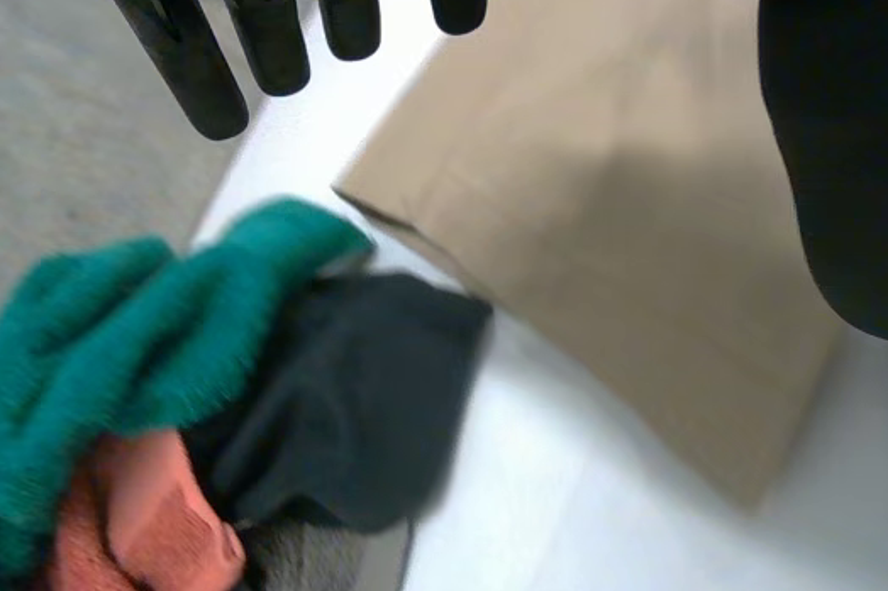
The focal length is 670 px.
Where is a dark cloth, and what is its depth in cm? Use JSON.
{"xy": [356, 410], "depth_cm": 24.1}
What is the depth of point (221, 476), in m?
0.25
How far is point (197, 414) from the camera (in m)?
0.26
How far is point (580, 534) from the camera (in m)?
0.20
